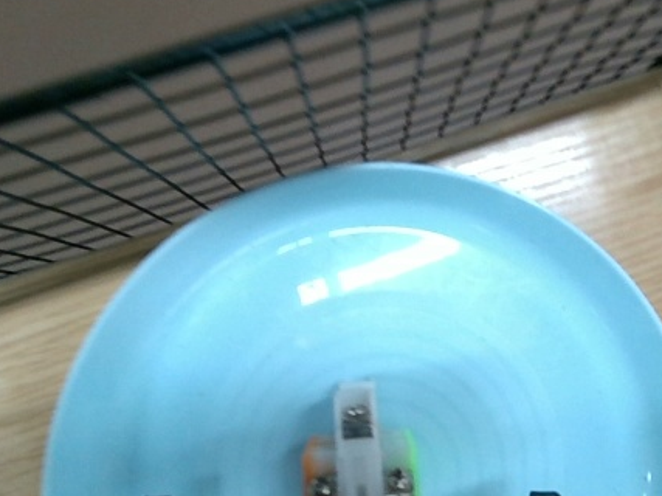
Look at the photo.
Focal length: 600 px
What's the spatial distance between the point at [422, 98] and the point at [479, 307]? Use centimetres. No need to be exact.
My estimate is 7 centimetres.
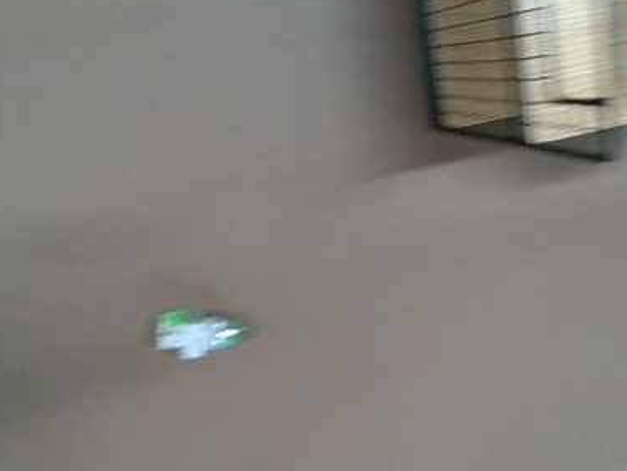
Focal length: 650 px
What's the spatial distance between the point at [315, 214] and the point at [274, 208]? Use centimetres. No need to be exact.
My estimate is 4 centimetres.
